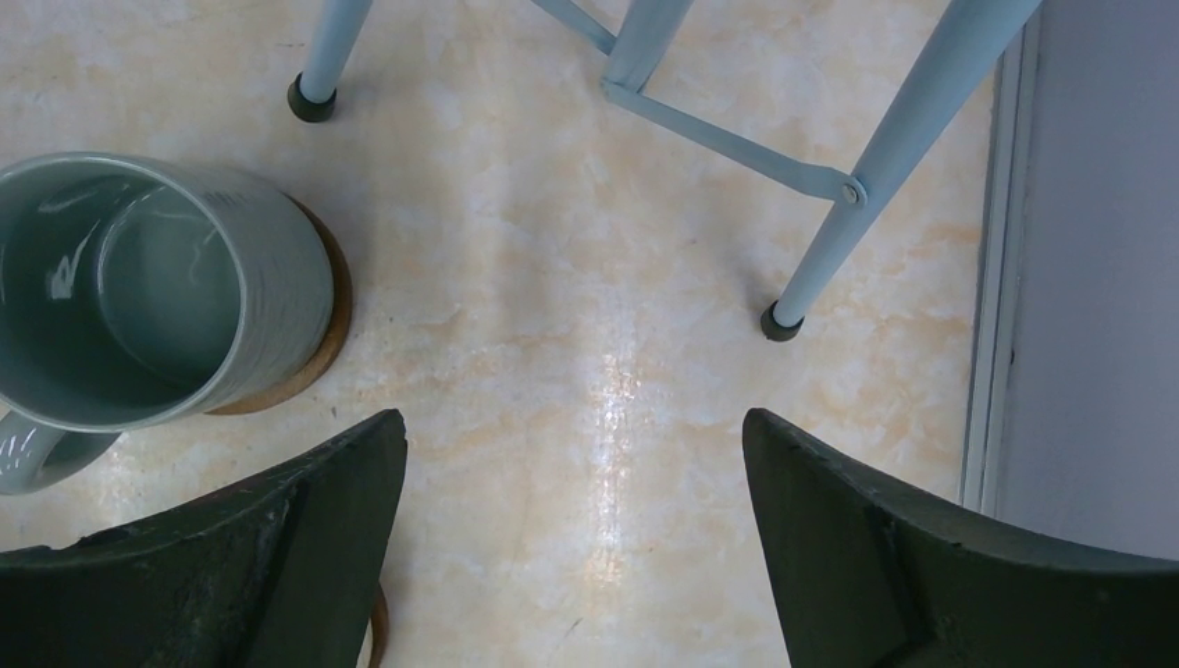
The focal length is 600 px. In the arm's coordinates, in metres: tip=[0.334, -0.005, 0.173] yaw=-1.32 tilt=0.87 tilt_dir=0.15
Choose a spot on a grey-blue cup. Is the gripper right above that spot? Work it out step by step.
Grey-blue cup: at (138, 294)
Going straight down, the gripper lands at: (540, 377)
Gap right in the picture ≈ -0.179 m
Gap up in the picture ≈ 0.038 m
Picture right, in the arm's axes = (cos(yaw), sin(yaw)) = (cos(-1.32), sin(-1.32)) = (0.248, -0.969)
Picture up, in the arm's axes = (-sin(yaw), cos(yaw)) = (0.969, 0.248)
Move = gap right · picture right + gap up · picture up = -0.179 · (0.248, -0.969) + 0.038 · (0.969, 0.248) = (-0.008, 0.183) m
Target = tip + move = (0.334, -0.005) + (-0.008, 0.183) = (0.326, 0.178) m
Length of the move = √((-0.008)² + 0.183²) = 0.183 m
Lined up (within 0.02 m)? 0.183 ≥ 0.02, so no
